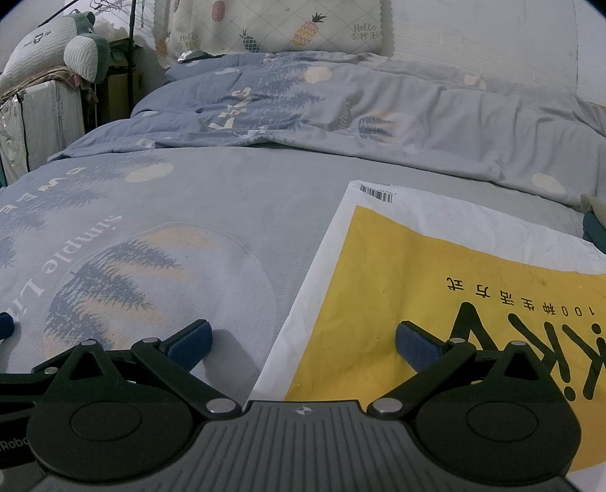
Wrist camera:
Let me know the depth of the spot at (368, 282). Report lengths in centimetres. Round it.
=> 17 centimetres
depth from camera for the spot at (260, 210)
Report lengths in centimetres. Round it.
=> 27 centimetres
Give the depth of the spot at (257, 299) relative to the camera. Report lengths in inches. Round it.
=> 7 inches
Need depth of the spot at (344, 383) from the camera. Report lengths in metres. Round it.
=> 0.12 metres
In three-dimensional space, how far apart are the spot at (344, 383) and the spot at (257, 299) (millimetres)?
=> 73 millimetres
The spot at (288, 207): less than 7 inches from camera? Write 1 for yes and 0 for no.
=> 0
